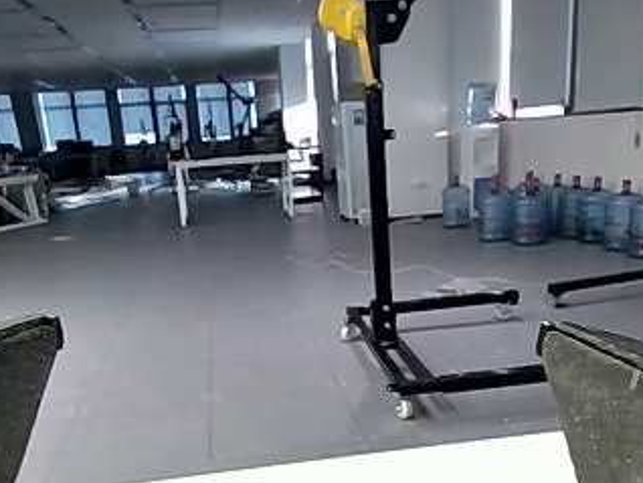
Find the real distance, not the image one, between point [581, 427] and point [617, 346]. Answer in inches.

0.5

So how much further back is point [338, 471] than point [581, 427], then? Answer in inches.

13.0

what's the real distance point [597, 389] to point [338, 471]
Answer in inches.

14.3

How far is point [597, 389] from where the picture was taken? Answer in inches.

3.1

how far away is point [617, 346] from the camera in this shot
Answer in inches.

3.0

